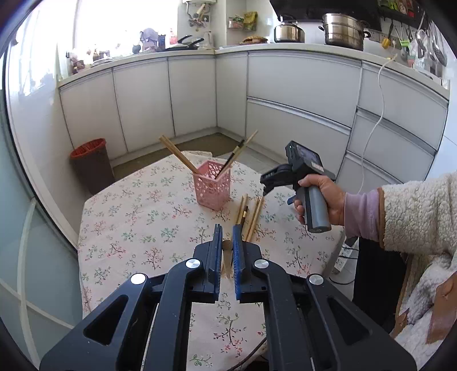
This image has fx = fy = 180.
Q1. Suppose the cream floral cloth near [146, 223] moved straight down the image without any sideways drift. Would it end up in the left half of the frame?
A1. yes

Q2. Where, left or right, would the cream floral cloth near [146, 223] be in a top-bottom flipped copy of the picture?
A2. left

